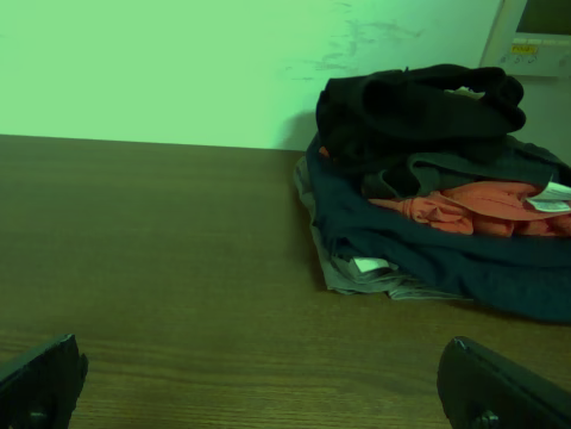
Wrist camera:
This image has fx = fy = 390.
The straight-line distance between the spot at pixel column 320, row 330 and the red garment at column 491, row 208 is 190 mm.
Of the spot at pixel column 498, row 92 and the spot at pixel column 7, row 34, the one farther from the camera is the spot at pixel column 7, row 34.
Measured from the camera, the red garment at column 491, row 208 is 359 mm away.
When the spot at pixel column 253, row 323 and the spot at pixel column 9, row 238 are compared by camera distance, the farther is the spot at pixel column 9, row 238.
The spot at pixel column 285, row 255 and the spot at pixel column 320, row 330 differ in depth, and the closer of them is the spot at pixel column 320, row 330.
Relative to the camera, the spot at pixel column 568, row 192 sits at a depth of 351 mm.
